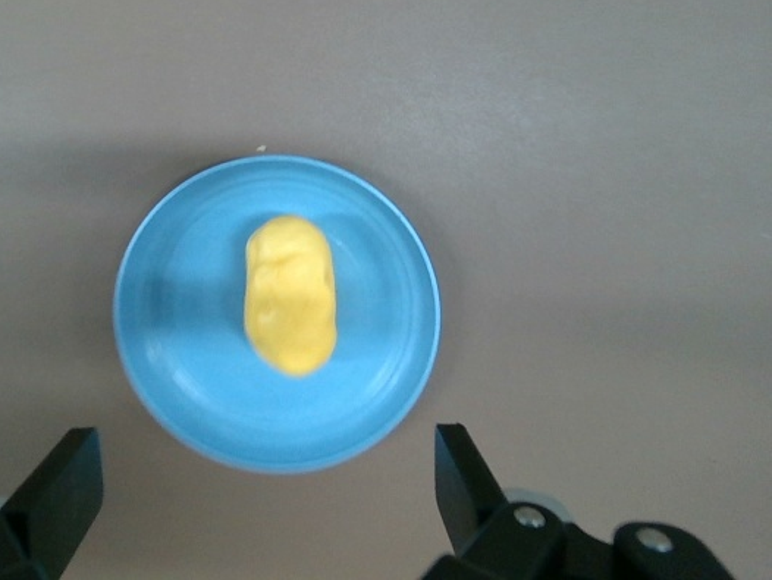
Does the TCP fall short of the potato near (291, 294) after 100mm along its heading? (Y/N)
Y
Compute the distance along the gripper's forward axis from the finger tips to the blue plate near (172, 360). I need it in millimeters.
198
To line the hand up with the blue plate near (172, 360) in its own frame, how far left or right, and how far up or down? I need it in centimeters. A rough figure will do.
left 7, down 5
